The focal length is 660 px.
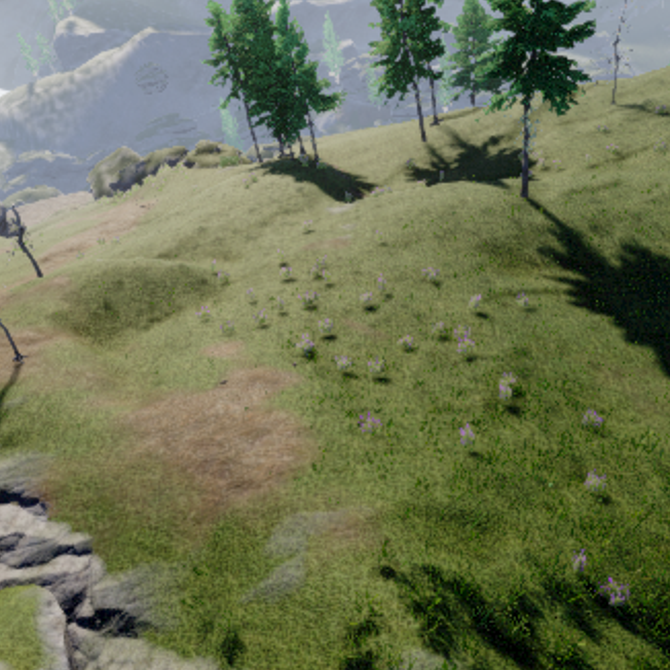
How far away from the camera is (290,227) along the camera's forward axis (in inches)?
1533

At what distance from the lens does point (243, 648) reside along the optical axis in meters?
13.5

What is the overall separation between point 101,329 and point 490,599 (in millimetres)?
22316

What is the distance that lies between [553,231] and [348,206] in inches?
450

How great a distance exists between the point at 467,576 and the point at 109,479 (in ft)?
36.1

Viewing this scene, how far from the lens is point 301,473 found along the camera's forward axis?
17.5 metres

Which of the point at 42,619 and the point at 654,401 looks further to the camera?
the point at 654,401

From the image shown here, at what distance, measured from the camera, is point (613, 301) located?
29.2 m

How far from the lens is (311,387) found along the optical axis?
22.5 m

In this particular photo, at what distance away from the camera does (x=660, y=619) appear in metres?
14.6

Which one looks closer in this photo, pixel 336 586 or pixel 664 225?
pixel 336 586

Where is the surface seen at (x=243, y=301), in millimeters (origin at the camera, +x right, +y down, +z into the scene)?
(-4388, -1468, 31164)

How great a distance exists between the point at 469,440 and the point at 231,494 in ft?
24.0

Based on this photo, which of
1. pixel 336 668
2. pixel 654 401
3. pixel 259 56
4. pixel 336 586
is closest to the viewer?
pixel 336 668

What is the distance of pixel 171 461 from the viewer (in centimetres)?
1954

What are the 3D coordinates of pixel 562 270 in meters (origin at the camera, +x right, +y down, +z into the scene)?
(9.79, -2.56, 31.93)

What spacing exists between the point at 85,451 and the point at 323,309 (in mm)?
12306

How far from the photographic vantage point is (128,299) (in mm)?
31865

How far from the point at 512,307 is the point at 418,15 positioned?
1126 inches

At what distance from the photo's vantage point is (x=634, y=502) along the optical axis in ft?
62.5

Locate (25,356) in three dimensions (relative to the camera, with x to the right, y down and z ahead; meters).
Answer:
(-13.13, 0.87, 26.57)

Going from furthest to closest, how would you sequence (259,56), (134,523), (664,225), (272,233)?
(259,56)
(272,233)
(664,225)
(134,523)
